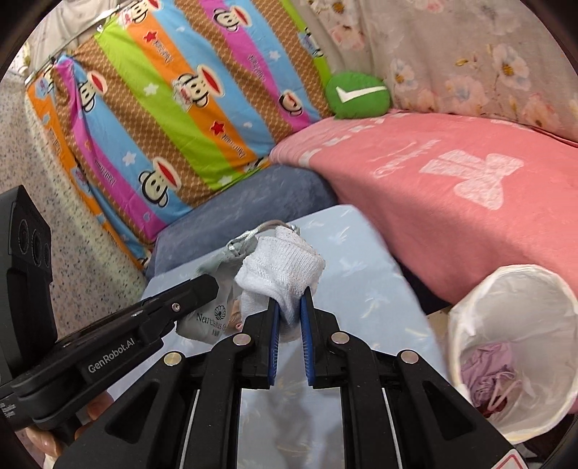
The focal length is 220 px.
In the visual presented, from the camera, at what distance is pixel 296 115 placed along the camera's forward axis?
1019 millimetres

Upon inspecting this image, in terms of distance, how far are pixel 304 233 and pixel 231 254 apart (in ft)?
1.166

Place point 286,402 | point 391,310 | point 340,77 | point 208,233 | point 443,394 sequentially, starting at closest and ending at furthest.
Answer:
point 443,394 < point 286,402 < point 391,310 < point 208,233 < point 340,77

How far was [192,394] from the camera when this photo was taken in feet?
0.201

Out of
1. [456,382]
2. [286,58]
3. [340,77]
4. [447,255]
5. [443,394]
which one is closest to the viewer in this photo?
[443,394]

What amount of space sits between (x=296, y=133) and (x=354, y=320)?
1028mm

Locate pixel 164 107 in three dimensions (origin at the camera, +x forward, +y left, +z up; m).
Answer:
(0.702, 0.527, 0.567)

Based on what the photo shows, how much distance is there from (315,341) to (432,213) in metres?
0.398

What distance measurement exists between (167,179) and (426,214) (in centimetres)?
97.0

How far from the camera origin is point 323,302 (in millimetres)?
336

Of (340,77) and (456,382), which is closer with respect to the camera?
(456,382)

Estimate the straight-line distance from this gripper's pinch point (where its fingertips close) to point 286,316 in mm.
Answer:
22

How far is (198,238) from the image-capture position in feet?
2.359

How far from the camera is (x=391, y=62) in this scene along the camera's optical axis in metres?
0.728

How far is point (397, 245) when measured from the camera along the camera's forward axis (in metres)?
0.526

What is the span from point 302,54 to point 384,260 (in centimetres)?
114.3

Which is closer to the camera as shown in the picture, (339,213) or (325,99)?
(339,213)

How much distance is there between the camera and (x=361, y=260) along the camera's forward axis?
14.61 inches

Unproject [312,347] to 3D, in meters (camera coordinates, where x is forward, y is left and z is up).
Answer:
(0.076, -0.008, -0.039)

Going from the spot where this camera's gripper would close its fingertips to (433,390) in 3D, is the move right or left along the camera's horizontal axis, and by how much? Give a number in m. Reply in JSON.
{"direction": "right", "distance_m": 0.045}

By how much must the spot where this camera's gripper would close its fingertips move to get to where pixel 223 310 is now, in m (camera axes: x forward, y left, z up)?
(0.032, 0.053, -0.015)

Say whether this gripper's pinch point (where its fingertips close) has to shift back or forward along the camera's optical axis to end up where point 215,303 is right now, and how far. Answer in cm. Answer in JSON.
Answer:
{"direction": "forward", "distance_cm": 3.0}

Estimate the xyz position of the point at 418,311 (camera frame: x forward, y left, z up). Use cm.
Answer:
(25.7, -17.2, -9.3)

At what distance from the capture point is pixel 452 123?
0.581m

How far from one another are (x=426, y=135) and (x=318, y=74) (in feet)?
2.458

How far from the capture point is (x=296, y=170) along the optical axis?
0.879 meters

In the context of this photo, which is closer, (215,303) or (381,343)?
(215,303)
